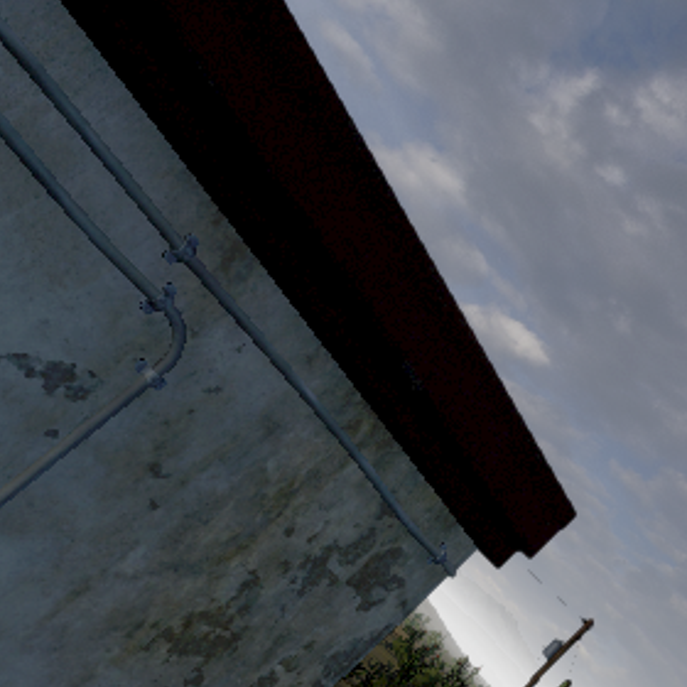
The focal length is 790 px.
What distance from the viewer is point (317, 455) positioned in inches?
67.5

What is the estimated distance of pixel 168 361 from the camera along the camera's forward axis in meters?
1.49

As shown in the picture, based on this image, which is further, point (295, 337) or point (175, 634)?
point (175, 634)

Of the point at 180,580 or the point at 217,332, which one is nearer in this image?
the point at 217,332

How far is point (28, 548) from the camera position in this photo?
152 cm

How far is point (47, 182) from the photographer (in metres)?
1.32

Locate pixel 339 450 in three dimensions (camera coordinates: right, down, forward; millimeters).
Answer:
(0, 237, 1735)

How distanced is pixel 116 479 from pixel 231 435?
0.71 ft

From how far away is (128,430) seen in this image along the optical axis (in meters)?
1.53

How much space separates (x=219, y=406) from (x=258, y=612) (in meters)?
0.52

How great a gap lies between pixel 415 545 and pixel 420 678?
6635 cm

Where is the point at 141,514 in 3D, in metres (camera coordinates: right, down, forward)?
(-0.37, 0.33, 1.59)

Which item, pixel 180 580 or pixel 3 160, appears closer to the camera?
pixel 3 160

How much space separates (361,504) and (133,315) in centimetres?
67

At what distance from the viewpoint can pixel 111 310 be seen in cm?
144

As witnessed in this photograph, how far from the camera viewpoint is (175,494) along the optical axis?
1.61 meters

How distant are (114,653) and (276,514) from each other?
1.35 ft

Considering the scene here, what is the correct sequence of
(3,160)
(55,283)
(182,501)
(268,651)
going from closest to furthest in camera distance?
(3,160) < (55,283) < (182,501) < (268,651)

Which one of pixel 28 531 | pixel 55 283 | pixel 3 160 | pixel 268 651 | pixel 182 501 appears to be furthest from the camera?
pixel 268 651

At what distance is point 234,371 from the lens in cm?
157

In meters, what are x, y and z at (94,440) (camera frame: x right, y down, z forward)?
(-0.42, 0.18, 1.51)

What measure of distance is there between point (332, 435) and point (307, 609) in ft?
1.47

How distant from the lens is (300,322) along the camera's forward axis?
1.60m
